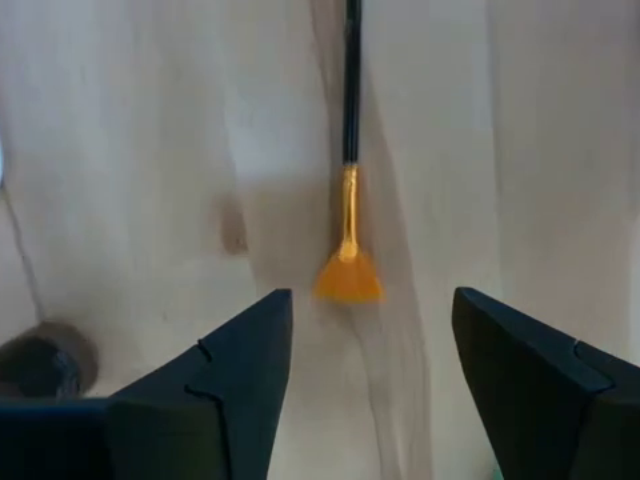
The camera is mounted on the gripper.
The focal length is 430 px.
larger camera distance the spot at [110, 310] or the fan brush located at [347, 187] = The spot at [110, 310].
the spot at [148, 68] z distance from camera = 14.9 centimetres.
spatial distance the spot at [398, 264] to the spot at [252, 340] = 8.7 centimetres.
